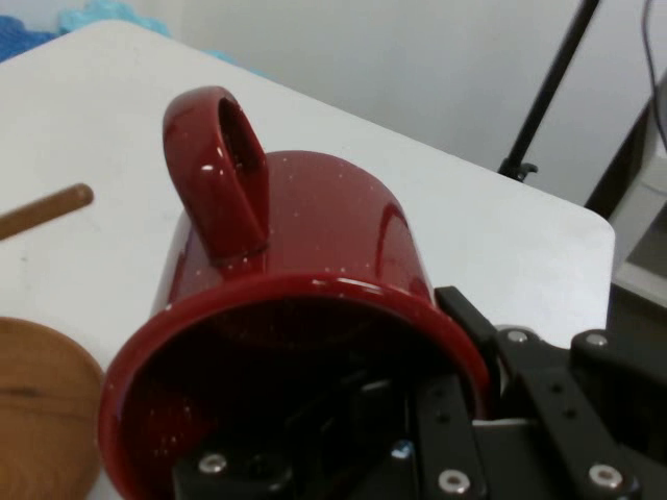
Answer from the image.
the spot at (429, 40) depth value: 101 cm
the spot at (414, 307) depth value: 13 cm
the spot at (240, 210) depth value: 13 cm
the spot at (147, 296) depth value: 43 cm
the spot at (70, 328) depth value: 40 cm
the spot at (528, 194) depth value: 63 cm
